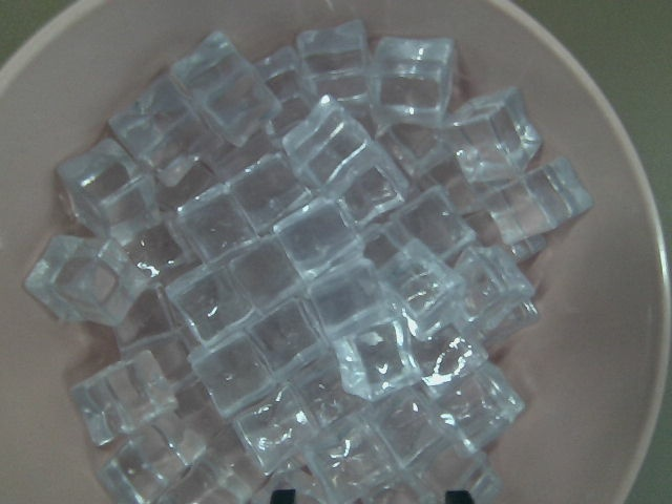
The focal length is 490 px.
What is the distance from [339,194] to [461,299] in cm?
5.7

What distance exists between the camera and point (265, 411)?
17.0 cm

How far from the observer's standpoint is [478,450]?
0.175 m

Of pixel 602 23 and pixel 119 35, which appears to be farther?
pixel 602 23

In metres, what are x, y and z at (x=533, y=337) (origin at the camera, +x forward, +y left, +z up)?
(0.189, -0.077, -0.032)

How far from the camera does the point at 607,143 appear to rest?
0.148 m

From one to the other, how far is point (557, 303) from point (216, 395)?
0.128 m

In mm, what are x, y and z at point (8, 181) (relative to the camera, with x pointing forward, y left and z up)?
(132, 89, 20)

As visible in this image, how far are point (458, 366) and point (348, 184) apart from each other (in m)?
0.075

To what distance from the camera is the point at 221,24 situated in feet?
0.467

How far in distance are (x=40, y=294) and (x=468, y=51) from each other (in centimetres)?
15.4

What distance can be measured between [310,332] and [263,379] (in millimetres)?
23

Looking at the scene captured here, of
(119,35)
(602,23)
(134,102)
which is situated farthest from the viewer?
(602,23)

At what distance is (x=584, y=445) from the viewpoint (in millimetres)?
158

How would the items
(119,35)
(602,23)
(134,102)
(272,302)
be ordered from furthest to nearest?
(602,23), (272,302), (134,102), (119,35)

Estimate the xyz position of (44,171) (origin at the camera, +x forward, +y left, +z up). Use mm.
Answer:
(140, 84, 24)

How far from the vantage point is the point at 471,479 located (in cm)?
17.5

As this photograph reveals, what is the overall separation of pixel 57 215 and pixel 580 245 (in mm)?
172

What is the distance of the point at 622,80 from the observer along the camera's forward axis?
255mm

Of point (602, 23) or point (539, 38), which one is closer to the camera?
point (539, 38)

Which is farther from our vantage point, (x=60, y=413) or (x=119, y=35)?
(x=60, y=413)

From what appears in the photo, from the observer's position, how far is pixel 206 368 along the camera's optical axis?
6.59 inches

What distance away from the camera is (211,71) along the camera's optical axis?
142mm
